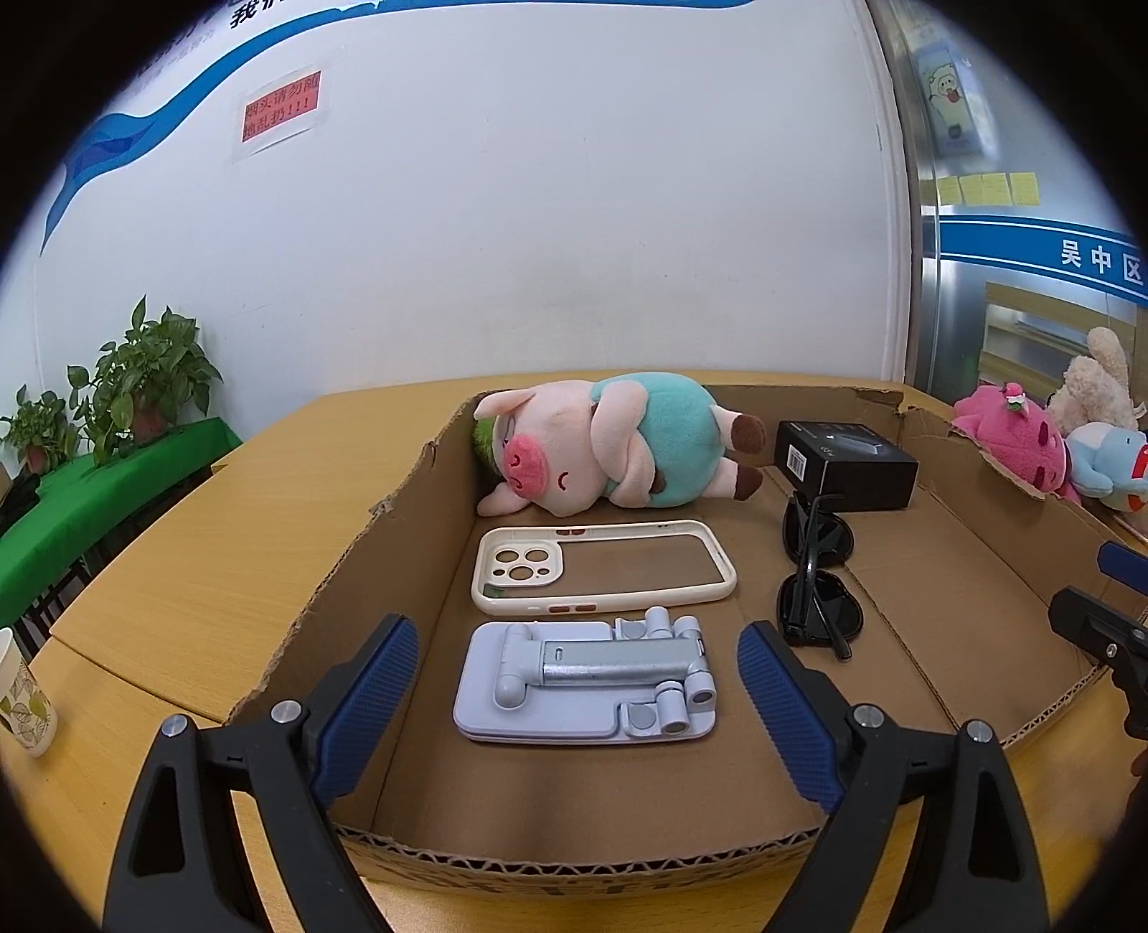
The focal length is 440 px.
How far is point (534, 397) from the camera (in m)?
0.291
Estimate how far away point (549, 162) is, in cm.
64.4
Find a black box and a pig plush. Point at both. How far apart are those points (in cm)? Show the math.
Black box: pixel (851, 461), depth ≈ 28.3 cm
Pig plush: pixel (643, 438), depth ≈ 27.9 cm
Difference across the image ≈ 16.2 cm
Depth difference = 28.3 − 27.9 = 0.4 cm
Straight-line distance = √(difference across the image² + depth difference²) = √(16.2² + 0.4²) = 16.2 cm
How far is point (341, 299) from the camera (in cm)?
74.8
